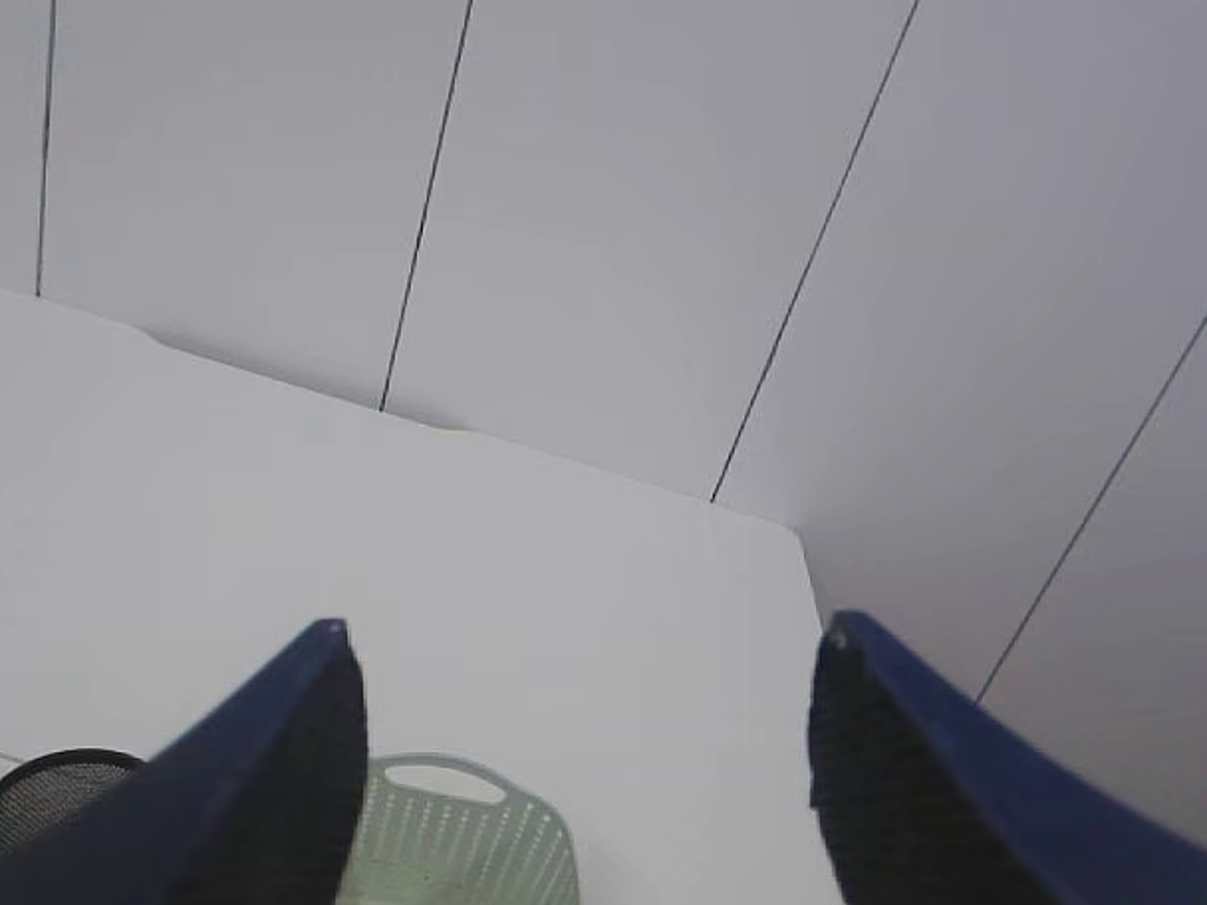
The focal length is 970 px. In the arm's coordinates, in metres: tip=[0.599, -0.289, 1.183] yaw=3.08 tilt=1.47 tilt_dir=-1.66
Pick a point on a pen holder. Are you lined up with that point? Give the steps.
Pen holder: pixel (44, 796)
Spot straight below the gripper: below the image
Gap right in the image ≈ -0.151 m
Gap up in the image ≈ 0.225 m
Image right, in the arm's axes = (cos(yaw), sin(yaw)) = (cos(3.08), sin(3.08)) = (-0.998, 0.062)
Image up, in the arm's axes = (-sin(yaw), cos(yaw)) = (-0.062, -0.998)
Move = gap right × image right + gap up × image up = -0.151 × (-0.998, 0.062) + 0.225 × (-0.062, -0.998) = (0.137, -0.234) m
New position = tip + move = (0.599, -0.289) + (0.137, -0.234) = (0.736, -0.523) m
Length of the move = √(0.137² + (-0.234)²) = 0.271 m
Lined up (within 0.02 m)? 0.271 ≥ 0.02, so no
